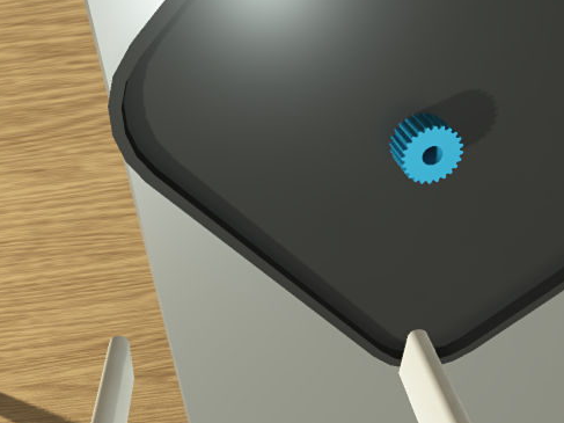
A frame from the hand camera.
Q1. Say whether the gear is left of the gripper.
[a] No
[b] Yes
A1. a

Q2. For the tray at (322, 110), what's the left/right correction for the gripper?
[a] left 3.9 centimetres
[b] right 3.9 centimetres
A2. b

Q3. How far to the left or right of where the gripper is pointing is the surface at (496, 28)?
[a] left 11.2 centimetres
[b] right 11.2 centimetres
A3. b

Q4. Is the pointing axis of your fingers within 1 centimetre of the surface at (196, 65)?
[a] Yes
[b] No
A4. b

